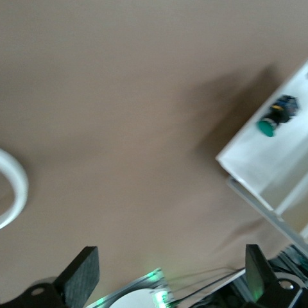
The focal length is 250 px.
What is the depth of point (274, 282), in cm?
10.8
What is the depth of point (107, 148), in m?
0.438
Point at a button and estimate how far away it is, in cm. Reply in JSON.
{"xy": [273, 117], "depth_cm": 45.7}
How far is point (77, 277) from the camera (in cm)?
12.2
